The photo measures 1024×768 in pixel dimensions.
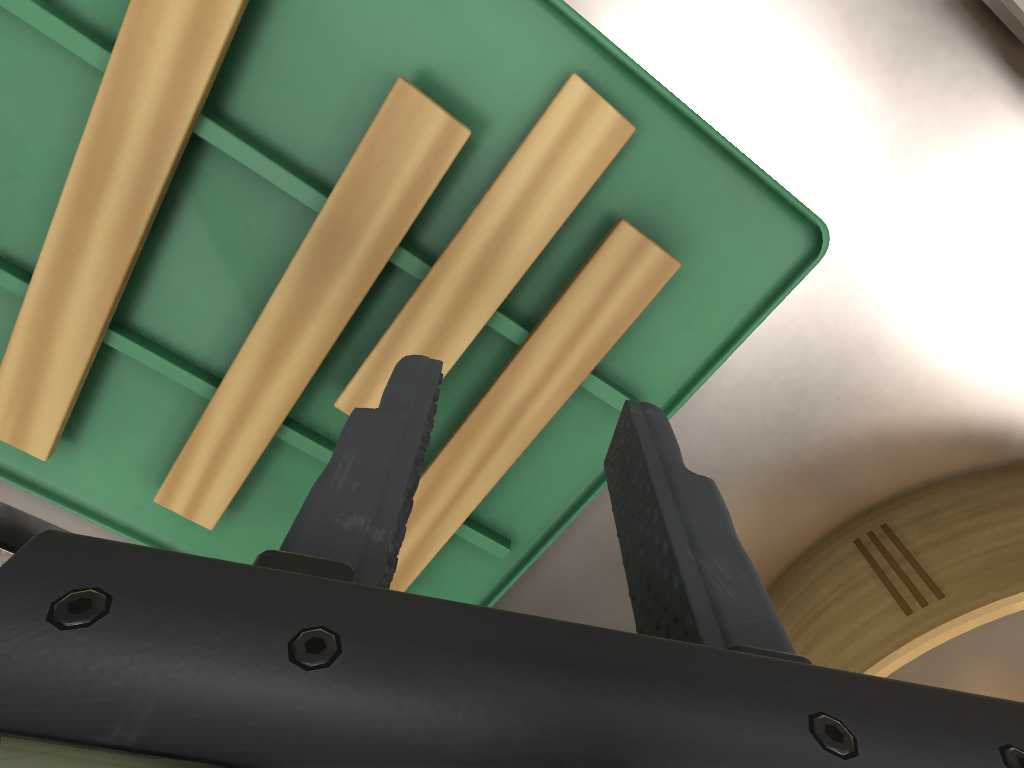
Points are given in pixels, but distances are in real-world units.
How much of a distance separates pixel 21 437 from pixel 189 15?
197 millimetres

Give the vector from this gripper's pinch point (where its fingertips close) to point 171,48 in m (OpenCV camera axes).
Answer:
(-0.116, -0.118, 0.050)

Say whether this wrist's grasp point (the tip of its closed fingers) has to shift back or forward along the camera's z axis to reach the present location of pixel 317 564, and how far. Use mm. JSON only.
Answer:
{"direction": "back", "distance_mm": 76}

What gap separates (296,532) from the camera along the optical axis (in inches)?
3.36

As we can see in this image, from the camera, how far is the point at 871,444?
11.36 inches

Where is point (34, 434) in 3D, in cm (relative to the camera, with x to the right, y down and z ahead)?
(-21.1, 2.2, 27.1)

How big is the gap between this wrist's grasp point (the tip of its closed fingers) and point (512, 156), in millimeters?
113

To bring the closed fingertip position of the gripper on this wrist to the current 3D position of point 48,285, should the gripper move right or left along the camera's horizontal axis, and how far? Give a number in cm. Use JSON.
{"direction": "left", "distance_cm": 18.5}

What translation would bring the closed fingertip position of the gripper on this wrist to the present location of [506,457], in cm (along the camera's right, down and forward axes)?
(-0.6, 2.5, 12.0)

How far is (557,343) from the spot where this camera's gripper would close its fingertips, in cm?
9.9

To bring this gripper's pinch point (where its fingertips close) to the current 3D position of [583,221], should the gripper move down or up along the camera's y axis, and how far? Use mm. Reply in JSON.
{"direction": "up", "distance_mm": 71}

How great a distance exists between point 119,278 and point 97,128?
0.055 meters

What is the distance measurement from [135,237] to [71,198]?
0.080 ft

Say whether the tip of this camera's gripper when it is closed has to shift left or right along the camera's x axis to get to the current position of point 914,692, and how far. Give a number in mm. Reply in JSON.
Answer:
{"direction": "right", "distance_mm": 40}

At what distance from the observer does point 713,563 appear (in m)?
0.099

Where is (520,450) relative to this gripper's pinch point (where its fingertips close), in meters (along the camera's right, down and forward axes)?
(0.000, 0.022, 0.119)

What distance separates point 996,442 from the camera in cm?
28.7

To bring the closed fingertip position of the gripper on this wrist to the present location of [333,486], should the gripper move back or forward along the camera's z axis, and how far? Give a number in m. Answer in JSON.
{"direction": "back", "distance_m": 0.057}

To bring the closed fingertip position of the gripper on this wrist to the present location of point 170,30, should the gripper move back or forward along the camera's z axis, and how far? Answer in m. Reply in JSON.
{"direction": "forward", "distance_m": 0.048}

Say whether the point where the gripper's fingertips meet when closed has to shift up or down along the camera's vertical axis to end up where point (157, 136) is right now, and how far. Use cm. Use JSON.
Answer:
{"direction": "up", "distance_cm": 9.4}
